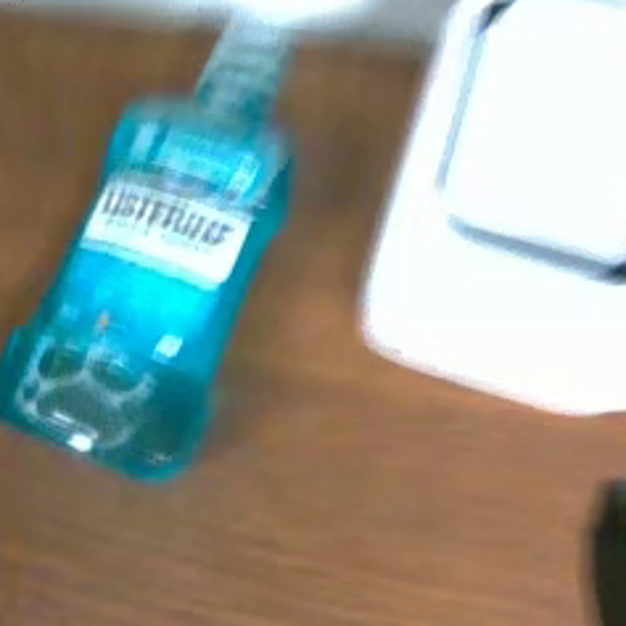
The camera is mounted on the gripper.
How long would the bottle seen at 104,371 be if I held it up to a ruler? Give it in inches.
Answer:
Looks like 7.2 inches.
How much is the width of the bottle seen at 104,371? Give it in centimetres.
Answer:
Roughly 6.5 centimetres.
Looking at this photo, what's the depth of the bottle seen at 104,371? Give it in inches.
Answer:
Its depth is about 11.6 inches.
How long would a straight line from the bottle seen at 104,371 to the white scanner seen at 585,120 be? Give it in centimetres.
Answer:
Roughly 17.9 centimetres.
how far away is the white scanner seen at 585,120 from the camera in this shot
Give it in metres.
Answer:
Looks like 0.268 metres.
